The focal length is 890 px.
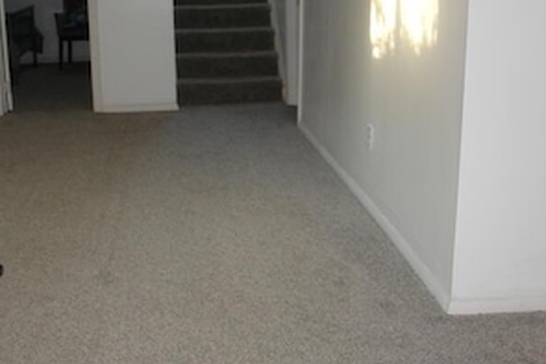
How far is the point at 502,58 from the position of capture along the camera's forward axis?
10.7 ft

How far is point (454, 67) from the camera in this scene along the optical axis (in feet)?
11.1

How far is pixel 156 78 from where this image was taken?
772 cm

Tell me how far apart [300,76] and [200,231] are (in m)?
2.70

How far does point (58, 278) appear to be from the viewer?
3821mm

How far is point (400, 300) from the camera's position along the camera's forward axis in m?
3.64

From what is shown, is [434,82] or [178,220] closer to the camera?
[434,82]

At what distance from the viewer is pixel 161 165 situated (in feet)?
19.1

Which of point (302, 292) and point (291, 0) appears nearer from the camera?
point (302, 292)

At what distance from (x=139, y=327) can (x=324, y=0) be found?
3.11 m

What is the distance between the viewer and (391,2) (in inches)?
165

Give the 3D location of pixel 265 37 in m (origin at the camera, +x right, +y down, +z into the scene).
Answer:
(-0.08, -1.34, 8.31)

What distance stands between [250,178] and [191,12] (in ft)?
10.9

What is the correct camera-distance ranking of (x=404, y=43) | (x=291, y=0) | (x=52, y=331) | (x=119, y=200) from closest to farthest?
1. (x=52, y=331)
2. (x=404, y=43)
3. (x=119, y=200)
4. (x=291, y=0)

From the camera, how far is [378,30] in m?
4.46

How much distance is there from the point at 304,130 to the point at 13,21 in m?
4.48

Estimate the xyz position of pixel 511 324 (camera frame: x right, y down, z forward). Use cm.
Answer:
(88, 53, 341)

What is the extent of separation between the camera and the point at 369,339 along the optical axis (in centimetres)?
329

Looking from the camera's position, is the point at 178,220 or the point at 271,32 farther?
the point at 271,32

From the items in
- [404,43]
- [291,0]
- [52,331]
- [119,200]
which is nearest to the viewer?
[52,331]

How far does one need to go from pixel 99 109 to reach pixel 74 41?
3199 mm

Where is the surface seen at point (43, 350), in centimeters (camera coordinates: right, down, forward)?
(-83, 61, 314)

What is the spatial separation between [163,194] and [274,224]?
0.84 m
